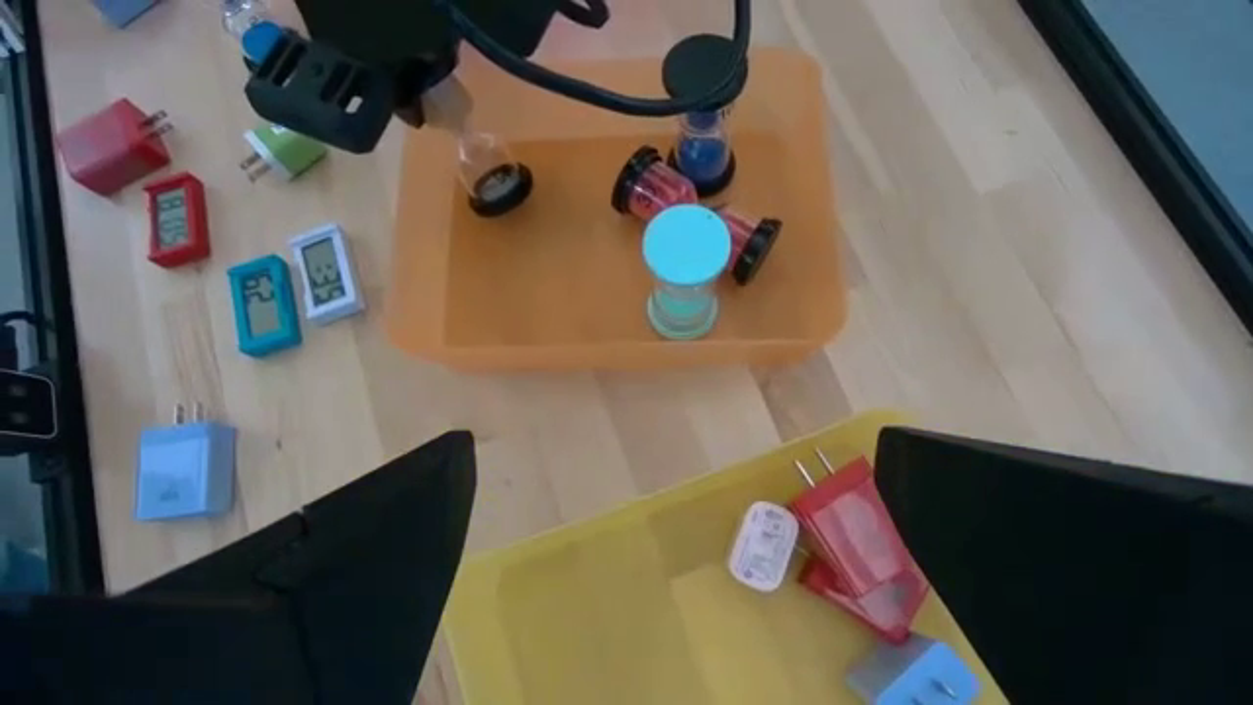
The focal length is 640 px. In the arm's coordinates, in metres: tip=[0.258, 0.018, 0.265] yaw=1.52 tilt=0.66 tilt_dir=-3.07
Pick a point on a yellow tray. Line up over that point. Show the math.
Yellow tray: at (602, 615)
Spot straight below the gripper: (684, 519)
Error right in the picture: about -0.048 m
Error up in the picture: about -0.054 m
Picture right, in the arm's axes = (cos(yaw), sin(yaw)) = (cos(1.52), sin(1.52)) = (0.051, 0.999)
Picture up, in the arm's axes = (-sin(yaw), cos(yaw)) = (-0.999, 0.051)
Move = error right * picture right + error up * picture up = -0.048 * (0.051, 0.999) + (-0.054) * (-0.999, 0.051) = (0.051, -0.051) m
Target = tip + move = (0.258, 0.018) + (0.051, -0.051) = (0.309, -0.033) m
Length of the move = sqrt(0.051^2 + (-0.051)^2) = 0.072 m
Already lined up (within 0.02 m)? 0.072 >= 0.02, so no
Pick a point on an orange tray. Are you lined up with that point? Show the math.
Orange tray: at (519, 290)
Spot straight below the gripper: (684, 519)
Error right in the picture: about -0.105 m
Error up in the picture: about 0.147 m
Picture right, in the arm's axes = (cos(yaw), sin(yaw)) = (cos(1.52), sin(1.52)) = (0.051, 0.999)
Picture up, in the arm's axes = (-sin(yaw), cos(yaw)) = (-0.999, 0.051)
Move = error right * picture right + error up * picture up = -0.105 * (0.051, 0.999) + 0.147 * (-0.999, 0.051) = (-0.152, -0.097) m
Target = tip + move = (0.258, 0.018) + (-0.152, -0.097) = (0.106, -0.079) m
Length of the move = sqrt((-0.152)^2 + (-0.097)^2) = 0.180 m
Lined up (within 0.02 m)? 0.180 >= 0.02, so no
